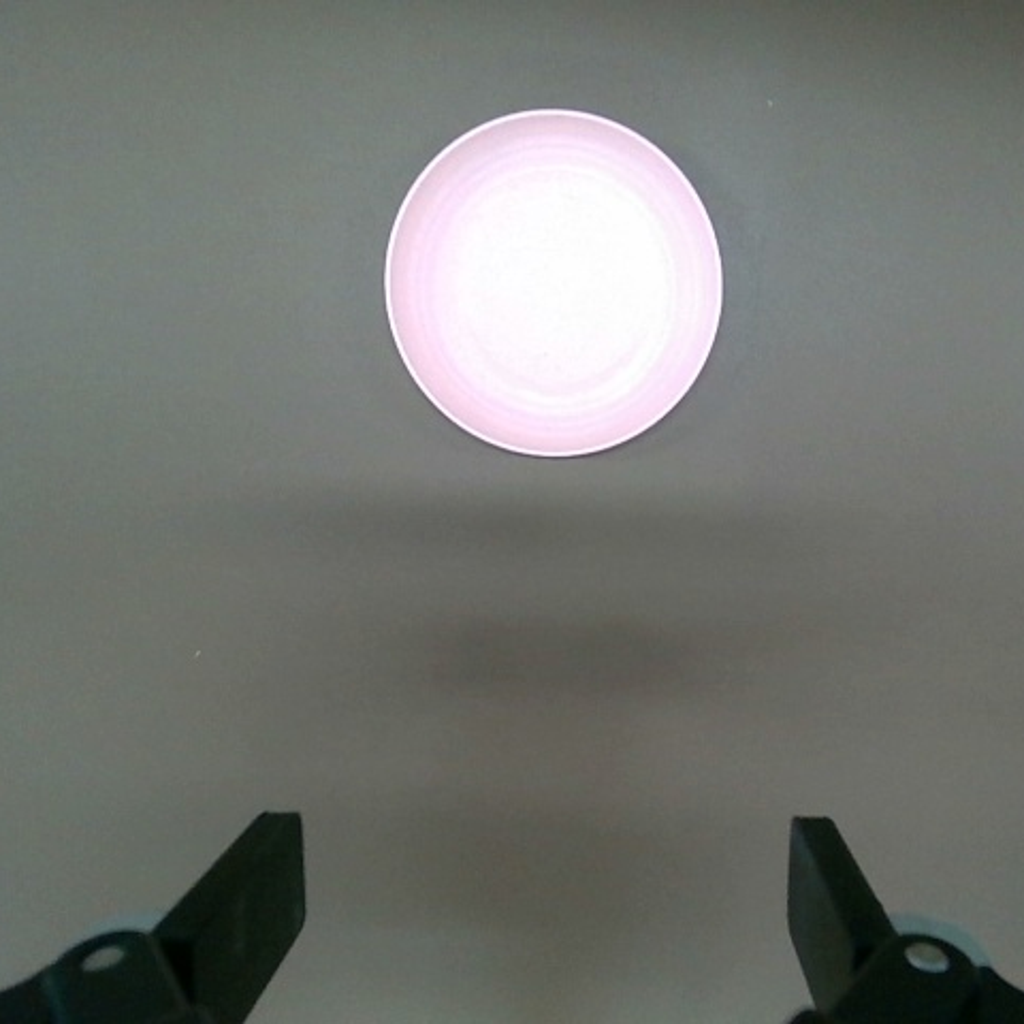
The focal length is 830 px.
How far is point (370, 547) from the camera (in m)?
0.532
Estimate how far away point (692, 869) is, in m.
0.576
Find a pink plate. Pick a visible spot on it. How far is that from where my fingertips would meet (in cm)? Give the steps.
Where the fingertips would meet: at (550, 833), depth ≈ 16.4 cm
Pink plate: at (555, 272), depth ≈ 50.0 cm
Ahead = object depth − fingertip depth = 50.0 − 16.4 = 33.6 cm
Right of the fingertips ≈ -1.8 cm
Down from the fingertips ≈ -21.3 cm
Distance = √(ahead² + right² + down²) = √(33.6² + (-1.8)² + (-21.3)²) = 39.8 cm
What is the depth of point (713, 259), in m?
0.484
